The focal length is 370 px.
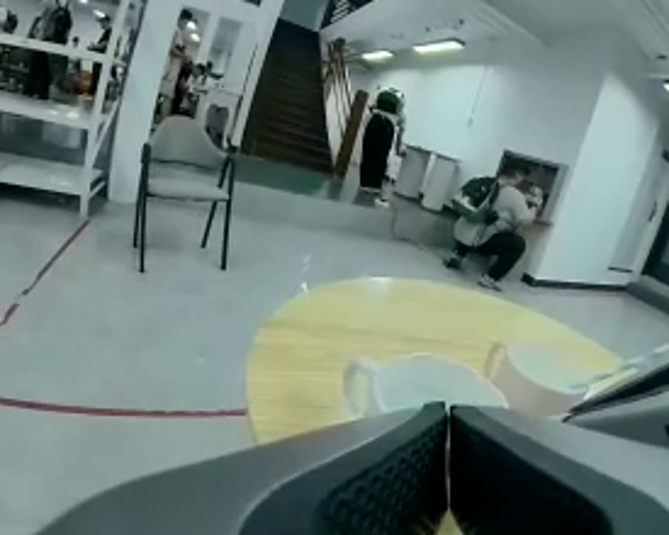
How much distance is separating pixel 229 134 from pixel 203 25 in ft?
13.018

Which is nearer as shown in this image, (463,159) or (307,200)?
(307,200)

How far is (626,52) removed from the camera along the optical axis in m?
2.650

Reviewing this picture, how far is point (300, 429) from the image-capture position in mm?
314

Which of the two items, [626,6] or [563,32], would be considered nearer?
[626,6]

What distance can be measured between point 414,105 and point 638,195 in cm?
370.0

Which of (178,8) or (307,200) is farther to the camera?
(307,200)

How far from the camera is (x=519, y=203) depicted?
9.245ft

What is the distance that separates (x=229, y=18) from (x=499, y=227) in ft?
23.878

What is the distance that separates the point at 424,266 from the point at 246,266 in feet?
5.279

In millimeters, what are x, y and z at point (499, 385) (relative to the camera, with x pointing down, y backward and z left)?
(111, -302, -144)

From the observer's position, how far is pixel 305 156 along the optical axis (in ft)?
18.488

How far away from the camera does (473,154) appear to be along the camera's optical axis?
4.387 m

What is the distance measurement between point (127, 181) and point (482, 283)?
312.4 centimetres

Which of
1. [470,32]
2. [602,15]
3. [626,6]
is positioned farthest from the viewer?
[470,32]

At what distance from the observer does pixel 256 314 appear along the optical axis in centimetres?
190.3

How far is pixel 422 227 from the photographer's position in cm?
393.4

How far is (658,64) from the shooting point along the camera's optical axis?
2.608 metres

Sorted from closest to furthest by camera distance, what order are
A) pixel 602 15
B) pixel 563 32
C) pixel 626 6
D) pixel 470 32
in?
pixel 626 6 < pixel 602 15 < pixel 563 32 < pixel 470 32

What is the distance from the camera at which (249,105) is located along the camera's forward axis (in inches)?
184.65

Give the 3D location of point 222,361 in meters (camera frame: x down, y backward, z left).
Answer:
(0.376, -1.517, 0.458)

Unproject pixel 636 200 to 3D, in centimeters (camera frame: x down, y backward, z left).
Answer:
(-83.4, -361.7, -383.5)

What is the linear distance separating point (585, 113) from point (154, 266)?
155.72 inches
